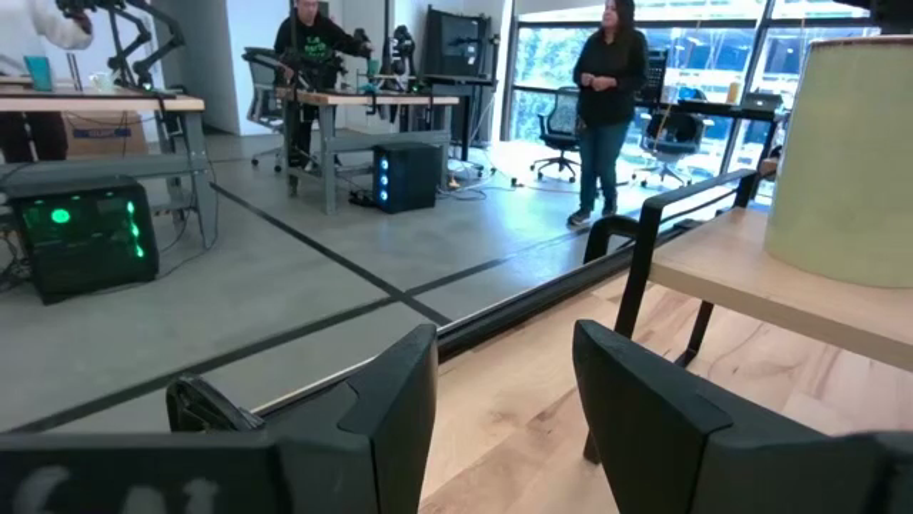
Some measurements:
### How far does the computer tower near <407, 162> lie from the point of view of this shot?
Approximately 3360mm

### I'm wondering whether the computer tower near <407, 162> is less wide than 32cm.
No

